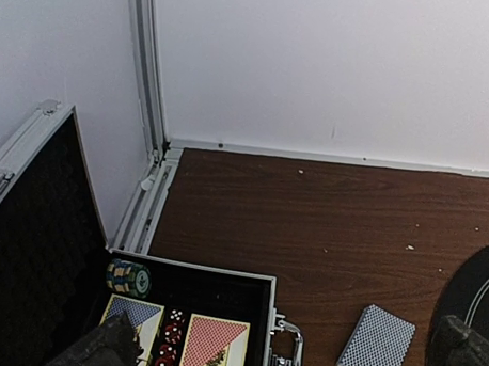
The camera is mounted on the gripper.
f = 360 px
Along the gripper's pointing direction, the case at (19, 254) lies ahead of the fingertips by 108 mm.
From the hand's current position, the case at (19, 254) is to the left.
